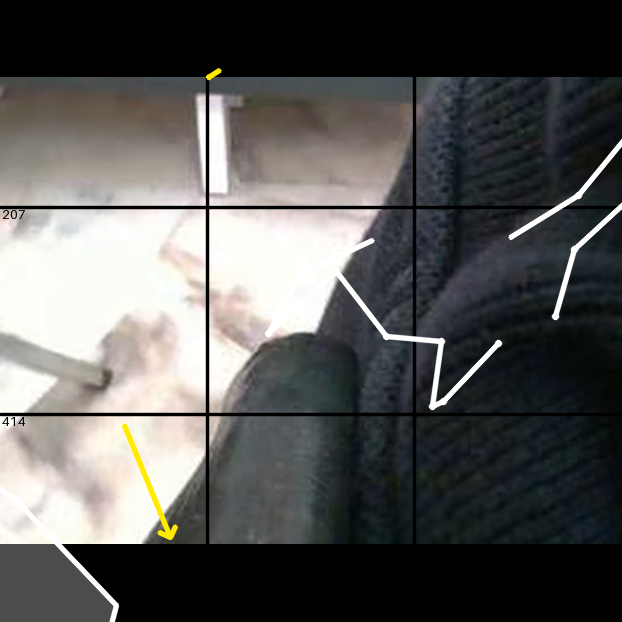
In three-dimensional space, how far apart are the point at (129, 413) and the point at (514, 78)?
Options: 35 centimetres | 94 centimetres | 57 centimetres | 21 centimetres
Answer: 94 centimetres
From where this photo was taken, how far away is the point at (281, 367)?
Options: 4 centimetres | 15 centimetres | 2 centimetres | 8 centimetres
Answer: 8 centimetres
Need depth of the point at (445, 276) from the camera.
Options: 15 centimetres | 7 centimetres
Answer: 7 centimetres
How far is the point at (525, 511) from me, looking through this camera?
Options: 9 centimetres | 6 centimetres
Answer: 6 centimetres
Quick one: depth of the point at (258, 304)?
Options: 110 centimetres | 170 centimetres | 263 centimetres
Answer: 110 centimetres
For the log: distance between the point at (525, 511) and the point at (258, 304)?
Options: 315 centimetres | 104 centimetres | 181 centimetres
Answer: 104 centimetres
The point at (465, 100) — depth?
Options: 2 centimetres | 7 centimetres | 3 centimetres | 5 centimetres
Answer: 7 centimetres
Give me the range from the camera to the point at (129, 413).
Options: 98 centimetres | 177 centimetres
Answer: 98 centimetres
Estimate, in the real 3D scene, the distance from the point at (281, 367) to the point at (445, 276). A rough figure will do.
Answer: 2 centimetres
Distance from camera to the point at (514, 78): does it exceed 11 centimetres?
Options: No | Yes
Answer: No
